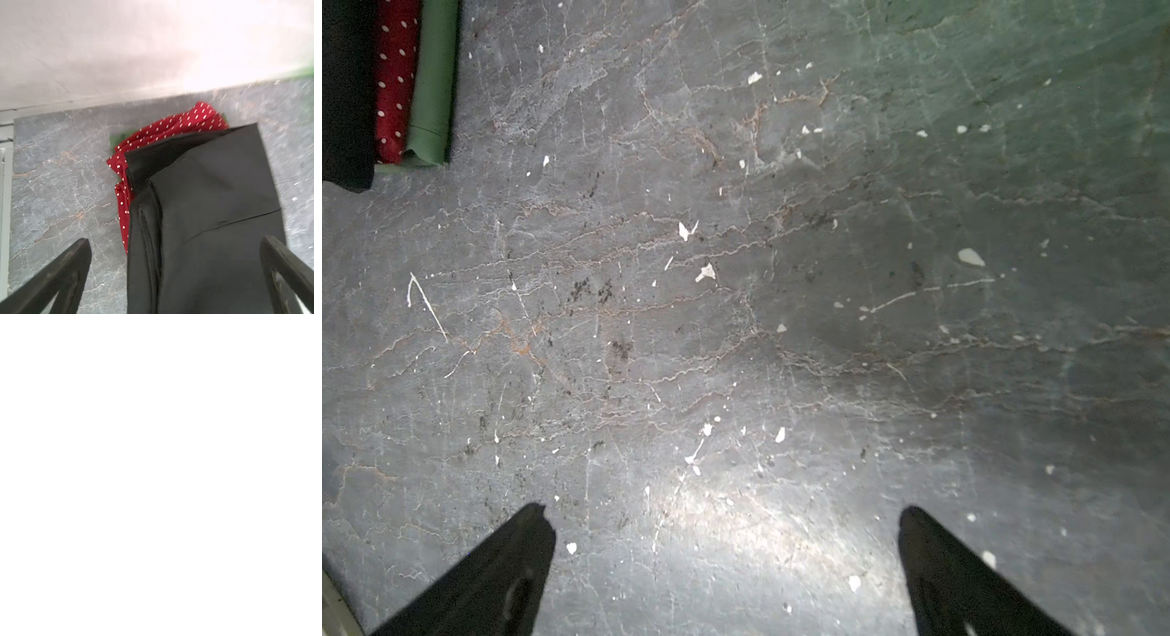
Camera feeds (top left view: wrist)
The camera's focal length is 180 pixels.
### Hey, is the green skirt @ (115, 140) within 20 inches of your fingertips right now?
Yes.

